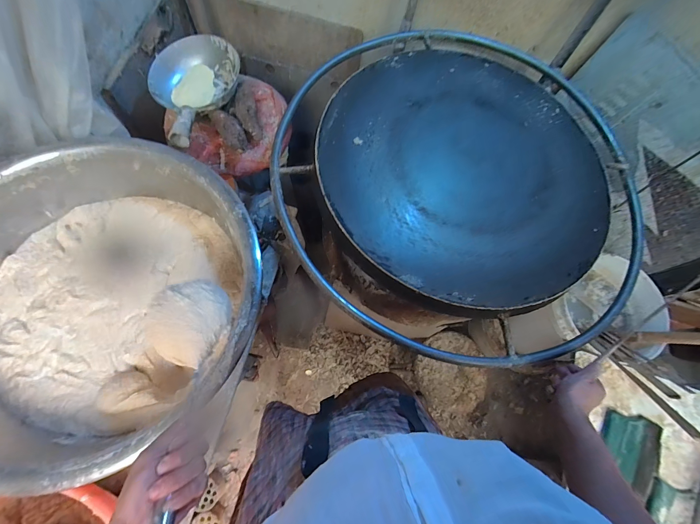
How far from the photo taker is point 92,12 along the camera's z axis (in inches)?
27.82

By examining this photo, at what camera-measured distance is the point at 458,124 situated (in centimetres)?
66.7

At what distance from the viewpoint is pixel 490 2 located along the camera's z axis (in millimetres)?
839

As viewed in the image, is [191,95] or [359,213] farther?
[191,95]

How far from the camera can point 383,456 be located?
263 millimetres

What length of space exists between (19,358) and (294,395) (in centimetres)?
86.7

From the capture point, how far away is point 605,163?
0.720 m

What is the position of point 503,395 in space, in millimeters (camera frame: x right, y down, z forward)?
(675, 587, 1351)

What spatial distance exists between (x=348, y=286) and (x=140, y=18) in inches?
36.21

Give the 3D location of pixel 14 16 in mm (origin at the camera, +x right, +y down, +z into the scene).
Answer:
(-581, -426, 533)

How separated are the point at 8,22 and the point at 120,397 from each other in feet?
2.233

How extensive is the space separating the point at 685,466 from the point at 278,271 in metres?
1.017

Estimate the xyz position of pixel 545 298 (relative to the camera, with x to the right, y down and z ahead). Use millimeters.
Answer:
(360, 67, 569)

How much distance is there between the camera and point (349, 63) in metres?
1.036

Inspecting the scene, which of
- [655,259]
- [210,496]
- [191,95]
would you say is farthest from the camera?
[210,496]

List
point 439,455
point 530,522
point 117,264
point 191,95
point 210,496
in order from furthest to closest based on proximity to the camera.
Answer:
point 210,496, point 191,95, point 117,264, point 439,455, point 530,522

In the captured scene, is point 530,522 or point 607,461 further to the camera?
point 607,461

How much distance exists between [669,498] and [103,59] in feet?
5.292

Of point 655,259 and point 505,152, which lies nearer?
point 505,152

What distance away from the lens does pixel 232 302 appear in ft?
2.172

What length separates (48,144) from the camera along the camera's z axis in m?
0.626

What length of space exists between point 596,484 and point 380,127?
2.300ft

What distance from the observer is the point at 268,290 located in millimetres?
741
